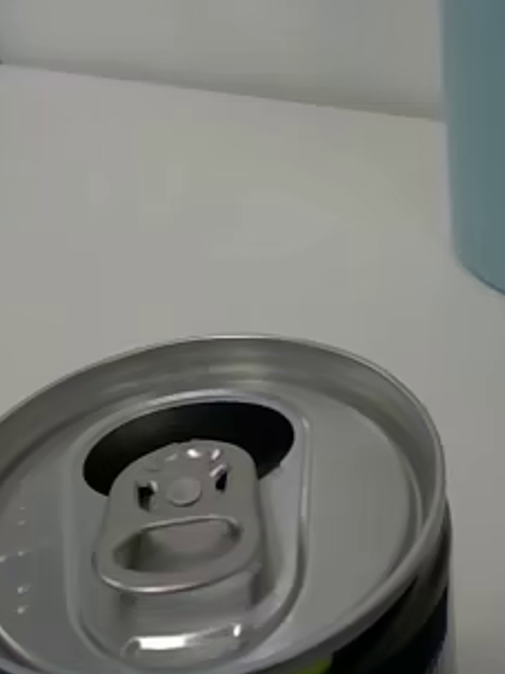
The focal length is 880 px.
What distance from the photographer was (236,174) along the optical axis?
45.1cm

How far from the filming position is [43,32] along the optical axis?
0.711 m

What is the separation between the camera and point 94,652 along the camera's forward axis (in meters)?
0.072

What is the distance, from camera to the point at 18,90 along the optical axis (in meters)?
0.675

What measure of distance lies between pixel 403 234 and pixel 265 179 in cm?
10.2

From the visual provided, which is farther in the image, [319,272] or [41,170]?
[41,170]

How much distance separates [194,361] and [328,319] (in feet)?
0.688

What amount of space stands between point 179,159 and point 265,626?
43.2 centimetres

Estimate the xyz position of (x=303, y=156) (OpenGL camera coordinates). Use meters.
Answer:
(0.026, 0.092, -0.455)

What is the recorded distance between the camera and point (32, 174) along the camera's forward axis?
0.500 m

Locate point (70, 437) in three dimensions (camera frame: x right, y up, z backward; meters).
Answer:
(-0.021, -0.011, -0.099)

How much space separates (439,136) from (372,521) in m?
0.398

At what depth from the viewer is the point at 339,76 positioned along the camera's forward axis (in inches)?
20.47

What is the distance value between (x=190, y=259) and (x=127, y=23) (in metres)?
0.328

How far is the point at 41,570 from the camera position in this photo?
82 millimetres

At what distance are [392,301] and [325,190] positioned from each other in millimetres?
114

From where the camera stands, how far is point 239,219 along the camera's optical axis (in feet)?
1.311

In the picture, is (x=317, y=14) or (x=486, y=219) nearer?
(x=486, y=219)

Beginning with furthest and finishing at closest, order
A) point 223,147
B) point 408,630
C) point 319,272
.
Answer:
point 223,147 > point 319,272 > point 408,630

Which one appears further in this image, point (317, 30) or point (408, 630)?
point (317, 30)

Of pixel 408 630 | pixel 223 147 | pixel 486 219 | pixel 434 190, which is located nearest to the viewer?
pixel 408 630

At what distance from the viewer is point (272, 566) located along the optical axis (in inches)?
3.07

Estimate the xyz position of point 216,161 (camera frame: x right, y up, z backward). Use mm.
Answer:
(-19, 93, -472)
